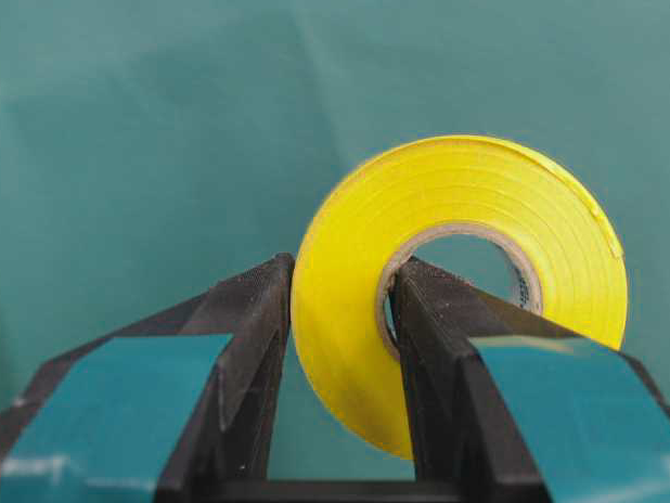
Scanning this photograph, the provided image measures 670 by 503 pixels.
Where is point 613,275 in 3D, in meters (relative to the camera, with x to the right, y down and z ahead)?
(0.054, 0.005, 0.134)

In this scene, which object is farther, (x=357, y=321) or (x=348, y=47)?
(x=348, y=47)

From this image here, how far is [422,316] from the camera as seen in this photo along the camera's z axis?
11.4cm

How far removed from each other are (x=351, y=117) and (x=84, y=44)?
0.326 ft

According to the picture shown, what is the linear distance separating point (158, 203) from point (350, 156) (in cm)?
6.8

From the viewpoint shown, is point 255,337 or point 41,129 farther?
point 41,129

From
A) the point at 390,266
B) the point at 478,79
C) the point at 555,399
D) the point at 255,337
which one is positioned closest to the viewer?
the point at 555,399

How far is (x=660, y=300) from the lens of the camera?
0.745 feet

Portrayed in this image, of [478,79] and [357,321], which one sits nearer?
[357,321]

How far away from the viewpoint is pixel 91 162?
0.790 feet

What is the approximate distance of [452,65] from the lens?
236 millimetres

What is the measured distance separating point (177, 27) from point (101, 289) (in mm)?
96

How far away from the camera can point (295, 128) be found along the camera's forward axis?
0.238 meters

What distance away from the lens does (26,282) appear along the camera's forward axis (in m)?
0.239

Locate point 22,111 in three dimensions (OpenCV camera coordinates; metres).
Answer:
(-0.112, -0.050, 0.243)

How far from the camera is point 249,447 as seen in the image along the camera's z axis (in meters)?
0.124

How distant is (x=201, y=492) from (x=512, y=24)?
0.204 meters

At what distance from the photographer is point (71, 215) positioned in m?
0.240

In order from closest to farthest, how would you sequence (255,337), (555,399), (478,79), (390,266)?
1. (555,399)
2. (255,337)
3. (390,266)
4. (478,79)

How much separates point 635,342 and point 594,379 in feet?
0.527

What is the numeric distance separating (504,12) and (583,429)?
19.4cm

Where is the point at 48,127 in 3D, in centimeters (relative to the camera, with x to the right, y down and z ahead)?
(-10.2, -4.4, 24.2)

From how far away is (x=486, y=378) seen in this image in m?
0.084
